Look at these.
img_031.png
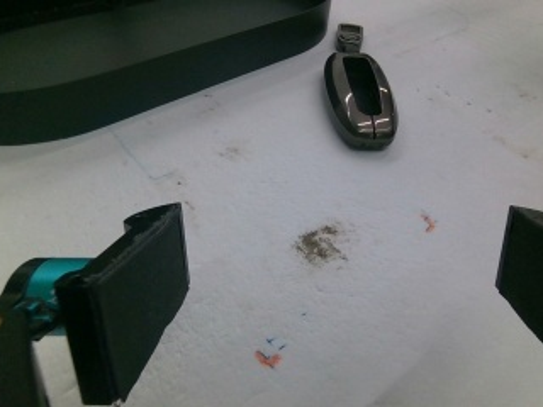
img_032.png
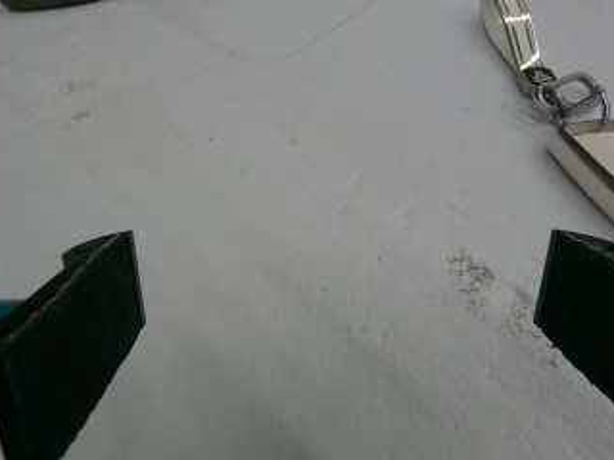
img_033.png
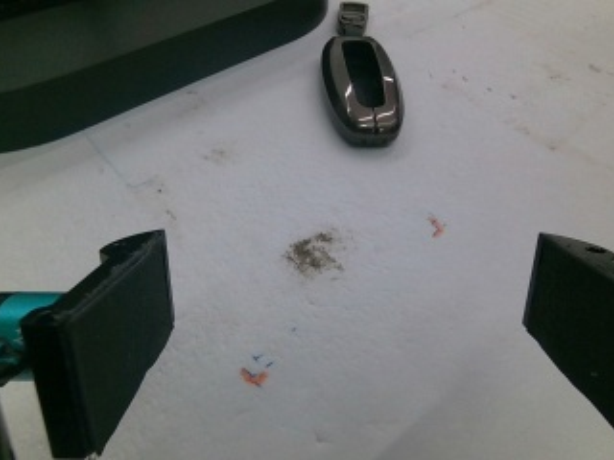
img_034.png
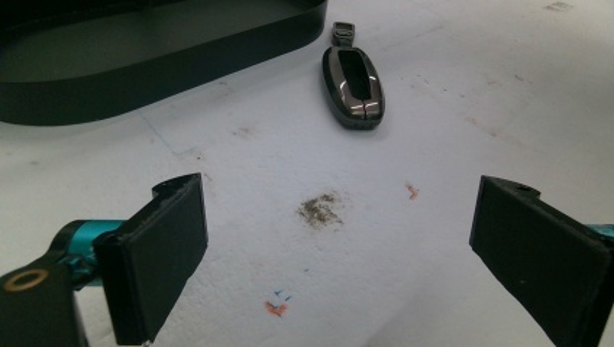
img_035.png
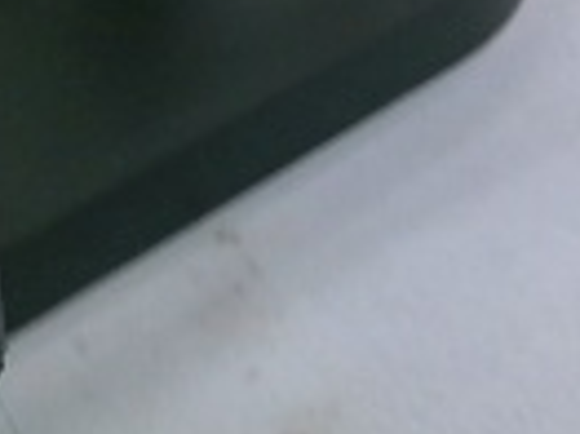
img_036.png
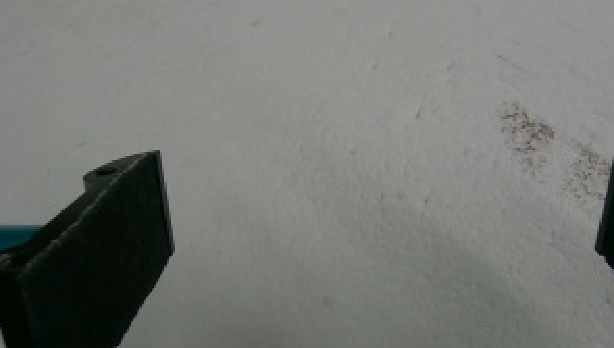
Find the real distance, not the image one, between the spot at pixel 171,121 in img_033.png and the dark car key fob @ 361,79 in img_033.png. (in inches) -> roughly 4.1 inches
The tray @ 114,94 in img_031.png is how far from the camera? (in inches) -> roughly 8.2 inches
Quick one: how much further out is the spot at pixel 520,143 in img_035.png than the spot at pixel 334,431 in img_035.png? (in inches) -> roughly 1.7 inches
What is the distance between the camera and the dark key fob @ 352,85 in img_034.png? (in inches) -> roughly 8.6 inches
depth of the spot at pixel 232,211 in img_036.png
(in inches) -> roughly 5.7 inches
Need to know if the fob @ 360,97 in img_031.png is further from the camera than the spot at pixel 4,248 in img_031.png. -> yes
